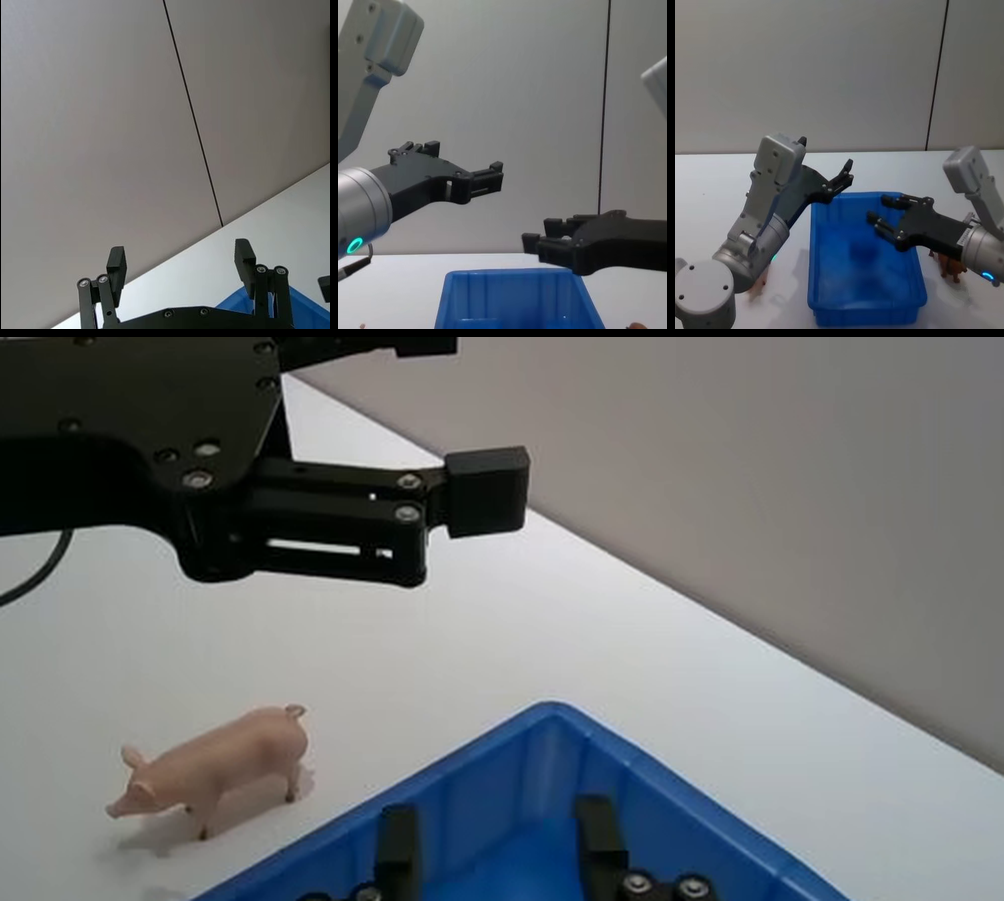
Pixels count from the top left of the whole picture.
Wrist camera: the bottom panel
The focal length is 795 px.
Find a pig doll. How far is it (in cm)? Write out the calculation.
Position in the image: (220, 765)
Edges: (106, 810), (307, 752)
Apparent span = √((307 − 106)² + (810 − 752)²) = 209 px
Real span ≈ 9.1 cm
Depth = focal length × real span ÷ apparent span = 795 × 9.1 ÷ 209 = 34.6 cm
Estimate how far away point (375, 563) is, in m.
0.167
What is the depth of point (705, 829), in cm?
31.2
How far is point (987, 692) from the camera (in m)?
0.447
